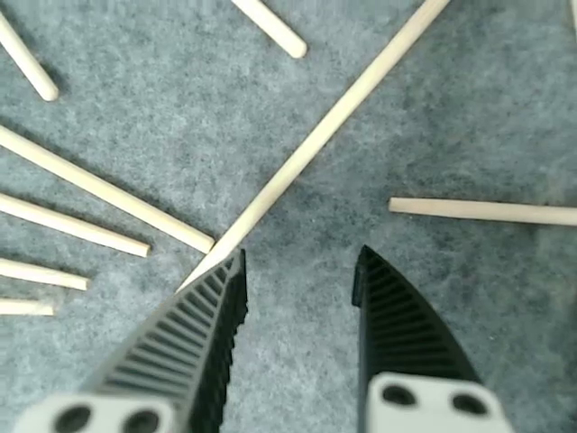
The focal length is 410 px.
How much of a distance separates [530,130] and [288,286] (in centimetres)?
9.3

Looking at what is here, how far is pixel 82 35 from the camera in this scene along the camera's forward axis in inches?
5.24

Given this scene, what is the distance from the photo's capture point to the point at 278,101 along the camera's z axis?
133 mm

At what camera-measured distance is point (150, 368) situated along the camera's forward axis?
0.264 feet

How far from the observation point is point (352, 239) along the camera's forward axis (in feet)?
0.454

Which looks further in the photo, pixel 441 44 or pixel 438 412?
pixel 441 44

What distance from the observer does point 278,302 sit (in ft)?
0.471

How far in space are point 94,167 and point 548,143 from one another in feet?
0.491

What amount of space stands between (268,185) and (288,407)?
82 mm

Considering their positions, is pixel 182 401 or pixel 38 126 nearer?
pixel 182 401

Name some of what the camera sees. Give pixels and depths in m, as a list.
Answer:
- chopstick (315,149): 0.131 m

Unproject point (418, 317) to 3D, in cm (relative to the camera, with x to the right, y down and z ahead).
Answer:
(3.1, 2.3, 9.7)

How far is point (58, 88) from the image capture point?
0.136m

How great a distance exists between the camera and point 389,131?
0.132 meters

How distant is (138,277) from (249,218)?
0.046m

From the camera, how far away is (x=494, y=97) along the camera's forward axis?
128mm

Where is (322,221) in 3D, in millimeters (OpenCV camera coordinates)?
(12, 1, 138)

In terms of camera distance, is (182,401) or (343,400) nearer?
(182,401)
